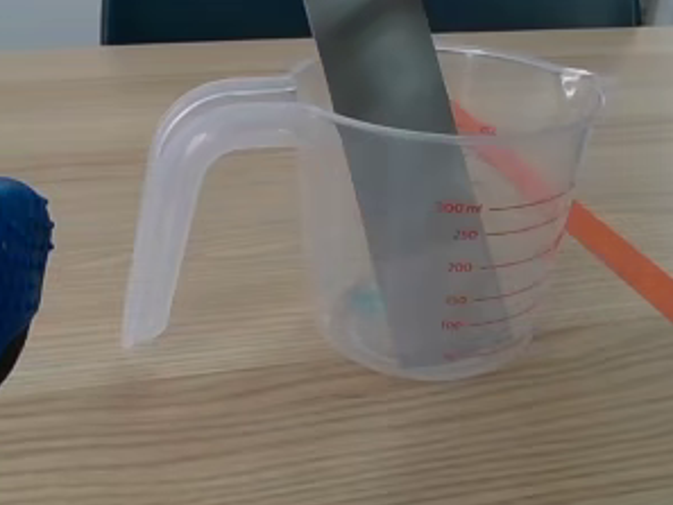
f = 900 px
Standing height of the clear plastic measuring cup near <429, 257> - 8.7 centimeters
